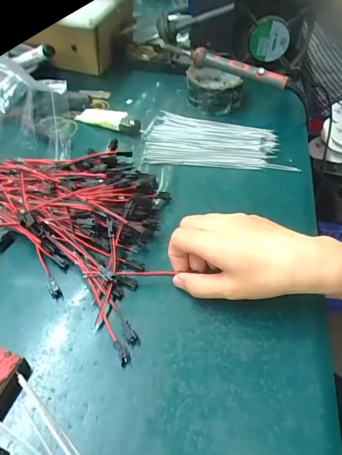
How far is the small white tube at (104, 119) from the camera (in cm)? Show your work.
Edges: (76, 116), (134, 123)
Real size ~ 8.1 cm
Size in the image = sqrt((134 - 76)**2 + (123 - 116)**2) = 58 px
Focal length ~ 360 px
Depth = focal length * real size / size in the image = 360 * 8.1 / 58 = 50.3 cm
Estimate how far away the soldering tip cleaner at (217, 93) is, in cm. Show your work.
Edges: (187, 90), (242, 90)
Real size ~ 8.1 cm
Size in the image = 242 - 187 = 55 px
Depth = focal length * real size / size in the image = 360 * 8.1 / 55 = 53.0 cm
